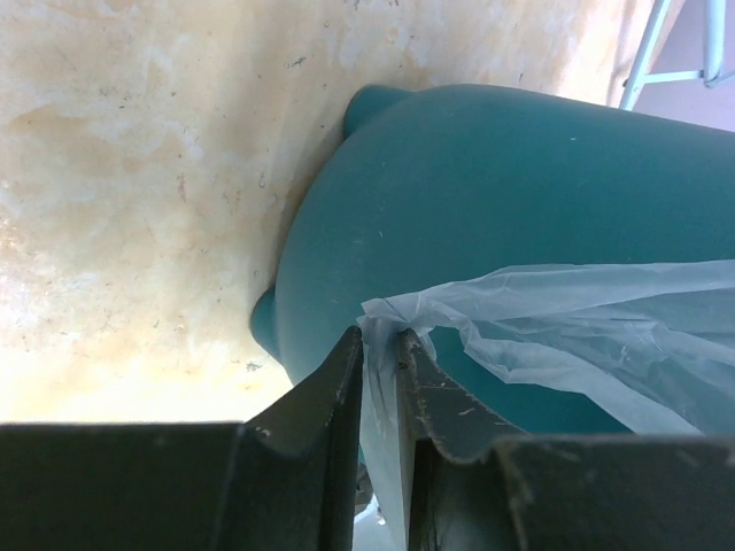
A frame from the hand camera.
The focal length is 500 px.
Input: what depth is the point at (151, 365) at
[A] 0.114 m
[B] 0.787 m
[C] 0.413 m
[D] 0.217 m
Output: D
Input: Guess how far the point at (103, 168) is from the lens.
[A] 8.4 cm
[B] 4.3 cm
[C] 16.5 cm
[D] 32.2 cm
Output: C
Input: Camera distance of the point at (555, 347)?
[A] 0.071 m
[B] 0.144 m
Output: B
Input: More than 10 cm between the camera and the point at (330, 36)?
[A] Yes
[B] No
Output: A
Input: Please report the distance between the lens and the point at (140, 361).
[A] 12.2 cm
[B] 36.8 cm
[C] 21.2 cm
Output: C
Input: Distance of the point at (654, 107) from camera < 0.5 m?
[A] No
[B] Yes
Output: A
